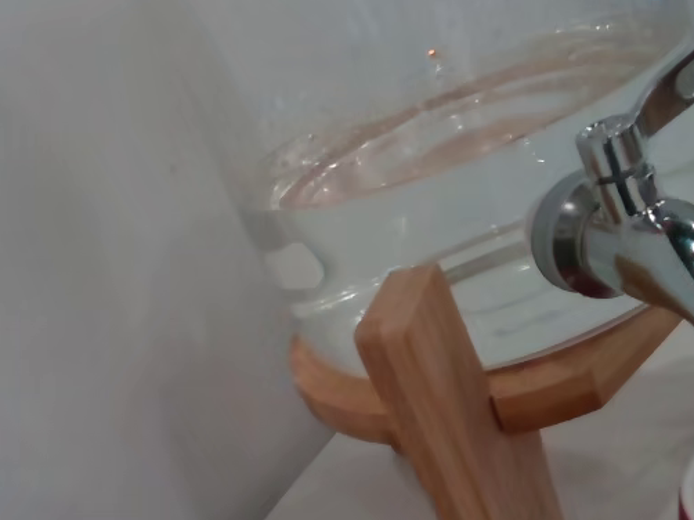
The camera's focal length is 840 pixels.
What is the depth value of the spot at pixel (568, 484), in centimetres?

33.4 cm.

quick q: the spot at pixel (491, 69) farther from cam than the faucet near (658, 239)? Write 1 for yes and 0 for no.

1

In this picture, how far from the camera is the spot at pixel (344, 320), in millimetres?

249 mm.

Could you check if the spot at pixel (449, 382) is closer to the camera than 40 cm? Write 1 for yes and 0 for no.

1

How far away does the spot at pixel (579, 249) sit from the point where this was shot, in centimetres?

20.5 cm.

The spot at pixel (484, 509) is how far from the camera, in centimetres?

20.5 cm.

